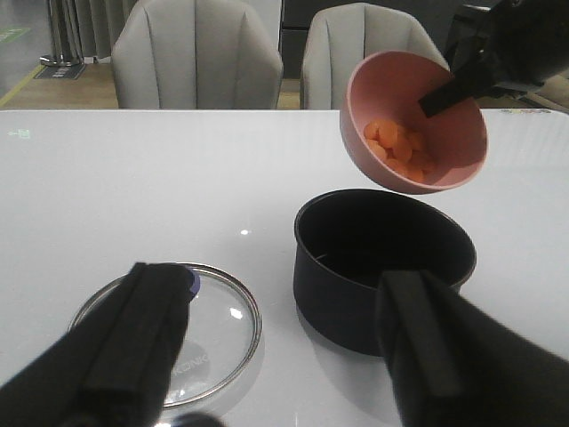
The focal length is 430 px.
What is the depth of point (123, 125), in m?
0.803
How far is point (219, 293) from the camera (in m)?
0.455
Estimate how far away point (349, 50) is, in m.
1.370
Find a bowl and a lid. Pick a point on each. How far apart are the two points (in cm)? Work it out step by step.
Bowl: pixel (388, 84), depth ≈ 40.0 cm
Lid: pixel (222, 338), depth ≈ 40.6 cm
Offset in the image plane ≈ 27.9 cm
Depth offset = 40.6 - 40.0 = 0.6 cm
Straight-line distance = √(offset in the image plane² + depth offset²) = √(27.9² + 0.6²) = 27.9 cm
